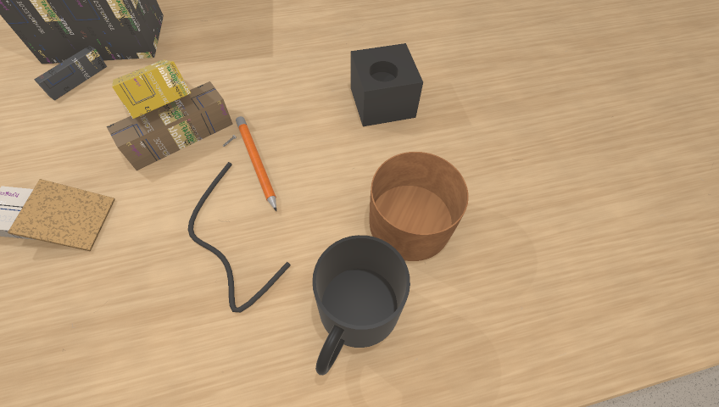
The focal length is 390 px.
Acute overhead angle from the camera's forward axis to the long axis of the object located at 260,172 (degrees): 27°
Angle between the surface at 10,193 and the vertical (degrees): 90°
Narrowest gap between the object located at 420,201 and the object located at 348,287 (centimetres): 2.2 cm
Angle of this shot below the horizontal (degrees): 60°
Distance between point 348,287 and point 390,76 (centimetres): 27.0 cm
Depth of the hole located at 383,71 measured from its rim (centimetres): 1.7 cm
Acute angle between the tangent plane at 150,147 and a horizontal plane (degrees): 90°
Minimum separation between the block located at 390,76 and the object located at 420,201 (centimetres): 10.1 cm
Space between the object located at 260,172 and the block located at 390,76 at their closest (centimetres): 13.8 cm
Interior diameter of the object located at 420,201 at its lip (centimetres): 9.3 cm
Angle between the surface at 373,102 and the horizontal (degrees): 90°
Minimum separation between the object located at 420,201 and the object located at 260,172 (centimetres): 10.5 cm
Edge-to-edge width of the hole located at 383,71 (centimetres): 3.6 cm
